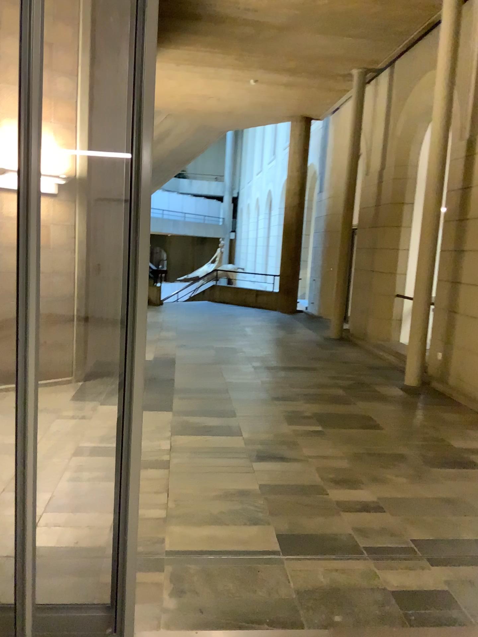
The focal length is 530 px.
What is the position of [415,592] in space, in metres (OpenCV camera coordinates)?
(0.84, 1.32, 2.49)

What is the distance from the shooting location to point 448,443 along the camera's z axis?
454 centimetres

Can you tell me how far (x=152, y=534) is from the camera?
2852 mm

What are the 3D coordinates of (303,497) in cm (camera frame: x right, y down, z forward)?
(42, 119, 338)

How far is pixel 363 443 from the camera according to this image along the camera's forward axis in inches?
173

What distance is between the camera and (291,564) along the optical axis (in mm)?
2639

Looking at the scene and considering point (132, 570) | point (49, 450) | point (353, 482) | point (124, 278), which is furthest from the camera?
point (353, 482)

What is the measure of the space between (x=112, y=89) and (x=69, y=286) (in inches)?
27.9

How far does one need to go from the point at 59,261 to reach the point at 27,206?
198 millimetres

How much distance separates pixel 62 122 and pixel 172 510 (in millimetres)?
2355

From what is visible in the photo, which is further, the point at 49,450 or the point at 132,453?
the point at 132,453

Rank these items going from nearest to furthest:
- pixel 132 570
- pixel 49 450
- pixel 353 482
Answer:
pixel 49 450 < pixel 132 570 < pixel 353 482

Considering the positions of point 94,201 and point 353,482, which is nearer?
point 94,201

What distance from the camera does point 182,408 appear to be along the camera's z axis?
16.4 ft

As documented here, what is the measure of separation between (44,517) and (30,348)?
575mm

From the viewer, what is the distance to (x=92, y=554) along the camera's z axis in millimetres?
2570

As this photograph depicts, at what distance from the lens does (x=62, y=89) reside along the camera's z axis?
1.50 m

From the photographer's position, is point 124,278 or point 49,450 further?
point 124,278

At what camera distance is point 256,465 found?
3.85 metres

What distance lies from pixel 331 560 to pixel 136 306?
1.79 m

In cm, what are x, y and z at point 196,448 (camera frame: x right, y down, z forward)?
(-32, 106, 411)

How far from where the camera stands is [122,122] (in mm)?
1817

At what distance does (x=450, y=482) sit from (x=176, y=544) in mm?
2093
